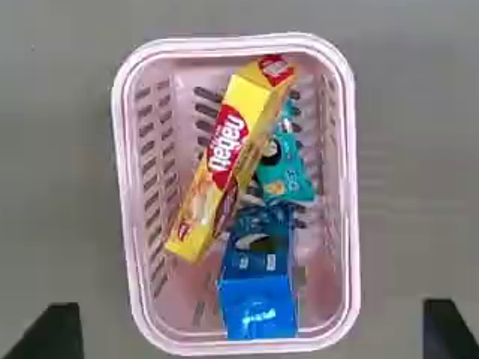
If rows were numbered upward starting from the bottom edge, which of the teal packet at column 282, row 177 or the yellow-orange pack at column 255, row 94 would be in a lower-numbered row?
1) the yellow-orange pack
2) the teal packet

2

Scanning the photo bottom row first and moving up, which gets encountered earlier, the blue pack at column 255, row 281 or the teal packet at column 282, row 177?
1) the blue pack
2) the teal packet

1

